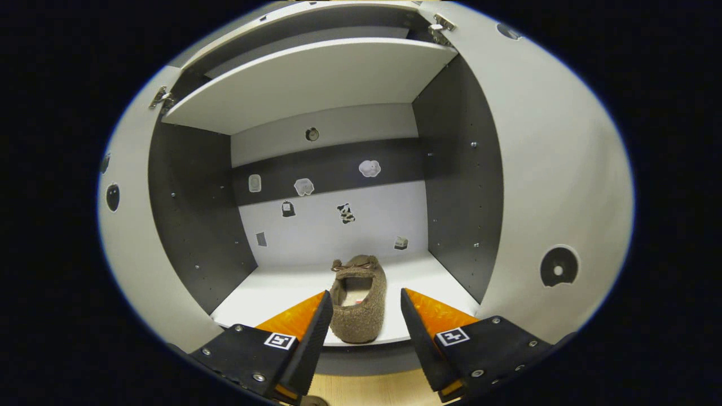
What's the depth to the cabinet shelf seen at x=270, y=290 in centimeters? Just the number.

34.7

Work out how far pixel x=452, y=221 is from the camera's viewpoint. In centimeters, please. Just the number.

32.0

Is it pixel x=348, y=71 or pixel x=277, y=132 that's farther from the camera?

pixel x=277, y=132

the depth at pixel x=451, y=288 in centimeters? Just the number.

29.4

